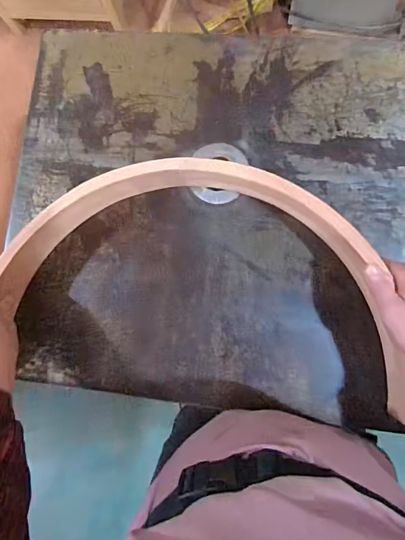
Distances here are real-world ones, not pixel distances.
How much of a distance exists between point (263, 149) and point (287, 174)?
0.053 m

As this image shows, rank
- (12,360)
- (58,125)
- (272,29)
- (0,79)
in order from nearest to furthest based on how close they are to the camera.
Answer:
1. (12,360)
2. (58,125)
3. (272,29)
4. (0,79)

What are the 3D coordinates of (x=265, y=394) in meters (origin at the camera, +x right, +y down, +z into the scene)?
(0.086, 0.166, 0.578)

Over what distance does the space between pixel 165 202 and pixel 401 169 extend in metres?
0.348

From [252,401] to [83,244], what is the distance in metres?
0.334

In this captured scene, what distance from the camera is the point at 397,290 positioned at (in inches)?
18.64

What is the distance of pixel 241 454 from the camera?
38.2 cm

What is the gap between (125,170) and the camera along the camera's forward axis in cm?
52.5

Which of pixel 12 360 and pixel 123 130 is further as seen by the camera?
pixel 123 130

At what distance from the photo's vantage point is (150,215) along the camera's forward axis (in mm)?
603

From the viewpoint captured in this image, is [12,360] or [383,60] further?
[383,60]

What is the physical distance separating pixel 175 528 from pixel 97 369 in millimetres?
317

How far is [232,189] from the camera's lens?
59.6 cm

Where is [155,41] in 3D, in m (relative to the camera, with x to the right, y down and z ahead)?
(-0.076, -0.375, 0.616)

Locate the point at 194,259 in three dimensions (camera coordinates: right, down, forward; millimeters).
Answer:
(-12, -19, 588)

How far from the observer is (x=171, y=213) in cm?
59.5

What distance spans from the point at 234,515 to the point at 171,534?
0.048 metres

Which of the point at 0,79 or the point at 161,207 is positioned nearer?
the point at 161,207

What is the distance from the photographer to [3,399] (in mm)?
454

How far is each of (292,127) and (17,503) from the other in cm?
57.3

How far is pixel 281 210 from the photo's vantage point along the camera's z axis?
583mm

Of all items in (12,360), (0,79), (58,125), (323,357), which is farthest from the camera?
(0,79)

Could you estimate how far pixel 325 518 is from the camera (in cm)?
29.3
